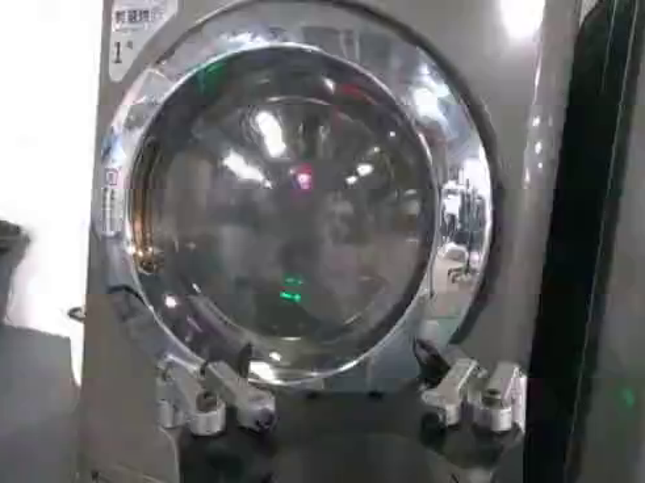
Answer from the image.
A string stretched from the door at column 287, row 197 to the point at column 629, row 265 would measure 493mm.
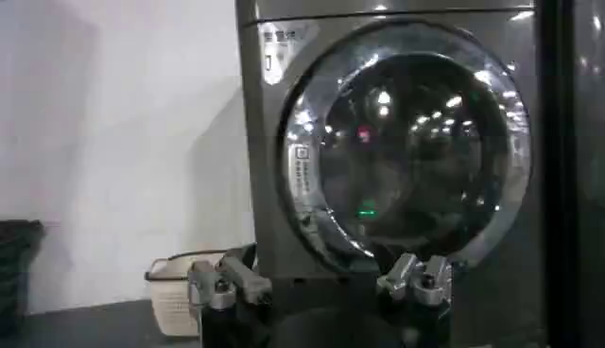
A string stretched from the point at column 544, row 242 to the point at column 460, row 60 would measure 550mm.
